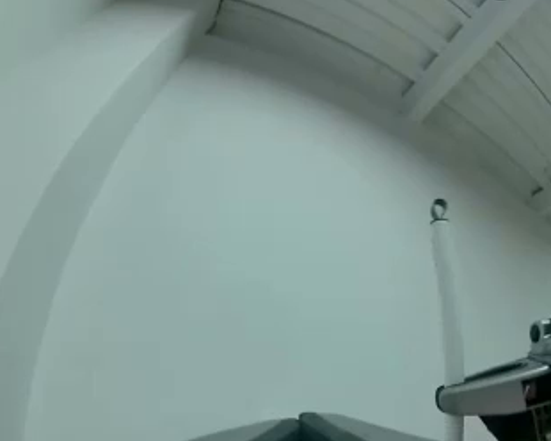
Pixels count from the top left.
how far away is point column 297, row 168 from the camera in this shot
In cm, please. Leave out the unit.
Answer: 110.7
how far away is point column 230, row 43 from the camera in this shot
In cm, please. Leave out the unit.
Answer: 161.8
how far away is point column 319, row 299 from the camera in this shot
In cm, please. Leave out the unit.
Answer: 77.9
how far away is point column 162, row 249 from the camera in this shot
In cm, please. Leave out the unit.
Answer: 70.6
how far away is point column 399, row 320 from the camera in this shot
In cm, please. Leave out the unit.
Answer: 84.1
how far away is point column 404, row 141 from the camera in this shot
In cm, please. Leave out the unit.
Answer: 168.4
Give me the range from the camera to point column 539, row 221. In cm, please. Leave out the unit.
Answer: 231.1
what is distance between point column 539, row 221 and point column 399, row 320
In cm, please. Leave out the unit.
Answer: 301.1
